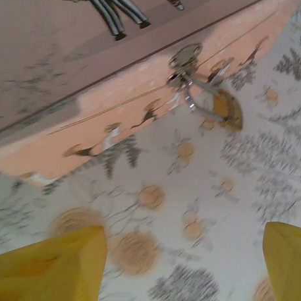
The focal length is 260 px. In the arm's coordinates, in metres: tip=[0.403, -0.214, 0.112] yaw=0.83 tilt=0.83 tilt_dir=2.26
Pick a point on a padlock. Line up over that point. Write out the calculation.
Padlock: at (225, 109)
Going straight down, the gripper lands at: (164, 239)
Gap right in the image ≈ 0.042 m
Gap up in the image ≈ 0.091 m
Image right, in the arm's axes = (cos(yaw), sin(yaw)) = (cos(0.83), sin(0.83)) = (0.675, 0.738)
Image up, in the arm's axes = (-sin(yaw), cos(yaw)) = (-0.738, 0.675)
Move = gap right × image right + gap up × image up = 0.042 × (0.675, 0.738) + 0.091 × (-0.738, 0.675) = (-0.039, 0.092) m
Goal = tip + move = (0.403, -0.214) + (-0.039, 0.092) = (0.364, -0.122) m
Distance to move = √((-0.039)² + 0.092²) = 0.100 m
Lined up to begin with (within 0.02 m)? 0.100 ≥ 0.02, so no
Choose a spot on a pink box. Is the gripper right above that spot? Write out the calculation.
Pink box: at (99, 116)
Going straight down, the gripper lands at: (164, 239)
Gap right in the image ≈ -0.042 m
Gap up in the image ≈ 0.064 m
Image right, in the arm's axes = (cos(yaw), sin(yaw)) = (cos(0.83), sin(0.83)) = (0.675, 0.738)
Image up, in the arm's axes = (-sin(yaw), cos(yaw)) = (-0.738, 0.675)
Move = gap right × image right + gap up × image up = -0.042 × (0.675, 0.738) + 0.064 × (-0.738, 0.675) = (-0.076, 0.012) m
Goal = tip + move = (0.403, -0.214) + (-0.076, 0.012) = (0.327, -0.202) m
Distance to move = √((-0.076)² + 0.012²) = 0.077 m
Lined up (within 0.02 m)? 0.077 ≥ 0.02, so no
